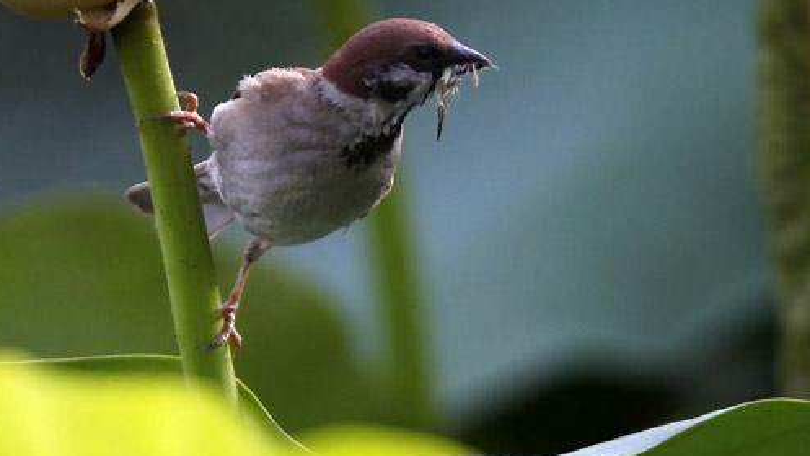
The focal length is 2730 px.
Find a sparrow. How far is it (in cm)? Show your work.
Position in the image: (315, 139)
Edges: (207, 227), (449, 35)
Size in pixels = √((449 − 207)² + (227 − 35)²) = 309 px
Real size ≈ 6.2 cm
Depth = focal length × real size ÷ size in pixels = 2730 × 6.2 ÷ 309 = 54.8 cm
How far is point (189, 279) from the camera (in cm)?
53.2
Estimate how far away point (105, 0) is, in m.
0.54
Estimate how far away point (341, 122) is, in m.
0.55
